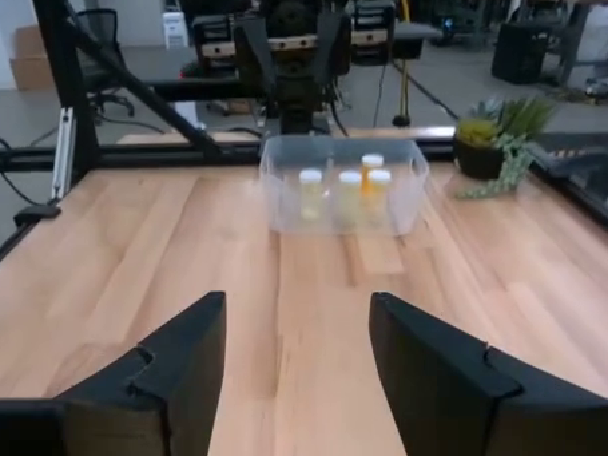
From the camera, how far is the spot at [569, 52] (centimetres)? Roughly 468.1 cm from the viewpoint.
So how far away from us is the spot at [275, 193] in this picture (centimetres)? 52.1 cm from the camera.
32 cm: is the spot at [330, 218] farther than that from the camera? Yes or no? yes
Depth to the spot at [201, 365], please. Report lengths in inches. The depth is 3.0 in.
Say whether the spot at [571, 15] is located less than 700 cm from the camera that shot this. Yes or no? yes
